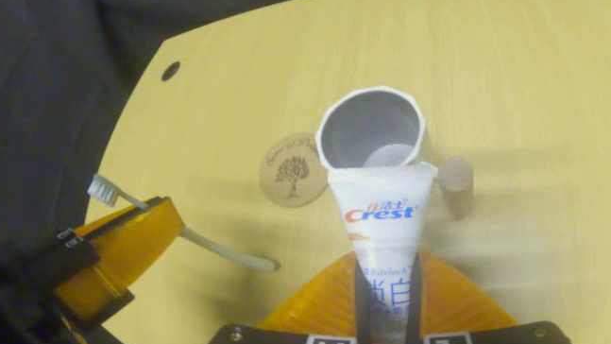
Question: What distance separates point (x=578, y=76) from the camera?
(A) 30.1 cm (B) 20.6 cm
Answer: (B) 20.6 cm

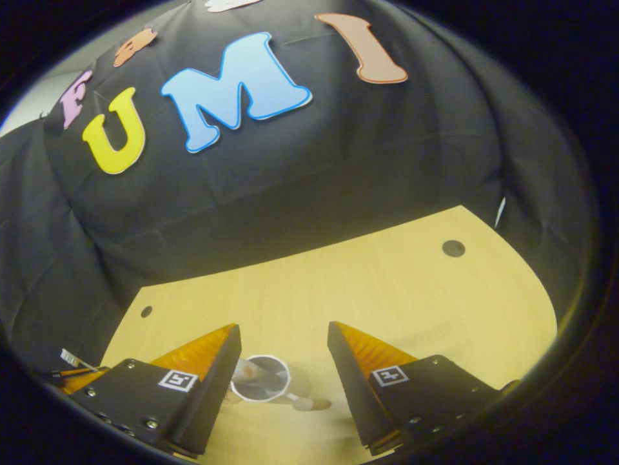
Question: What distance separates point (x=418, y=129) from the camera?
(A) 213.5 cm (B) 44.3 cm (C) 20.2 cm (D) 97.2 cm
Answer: (B) 44.3 cm

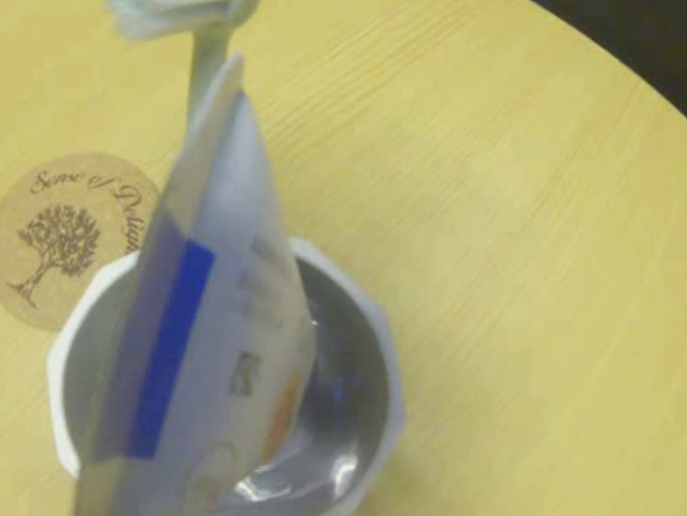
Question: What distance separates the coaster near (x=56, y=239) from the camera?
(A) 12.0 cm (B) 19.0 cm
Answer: (B) 19.0 cm

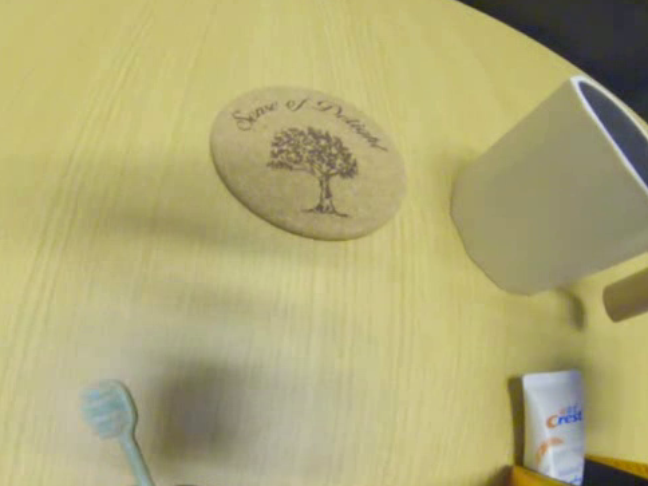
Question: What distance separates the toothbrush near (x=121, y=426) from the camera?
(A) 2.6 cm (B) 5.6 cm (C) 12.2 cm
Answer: (C) 12.2 cm

